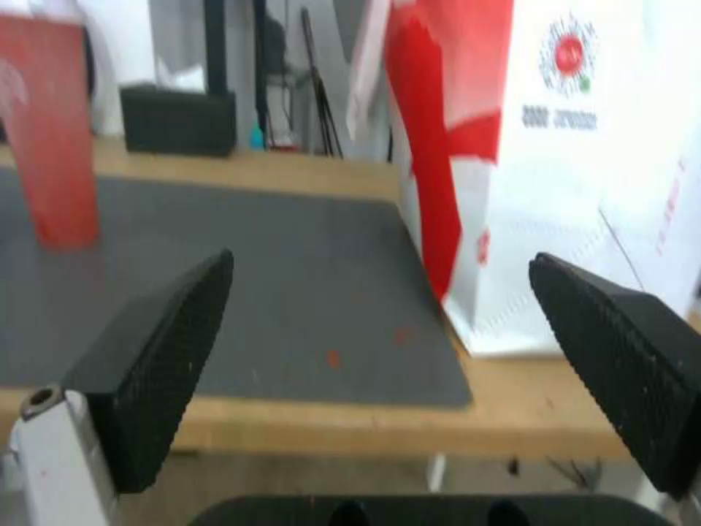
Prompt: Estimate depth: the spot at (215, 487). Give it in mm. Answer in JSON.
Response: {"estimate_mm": 1087}

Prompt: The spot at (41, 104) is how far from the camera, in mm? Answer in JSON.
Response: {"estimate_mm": 336}

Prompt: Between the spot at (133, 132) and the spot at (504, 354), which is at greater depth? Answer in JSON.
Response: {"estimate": "spot at (133, 132)"}

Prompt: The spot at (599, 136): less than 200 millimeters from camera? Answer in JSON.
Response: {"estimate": false}

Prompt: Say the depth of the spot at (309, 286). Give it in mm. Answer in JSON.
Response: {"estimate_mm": 383}

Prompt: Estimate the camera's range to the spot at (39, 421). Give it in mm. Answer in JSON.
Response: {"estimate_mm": 61}

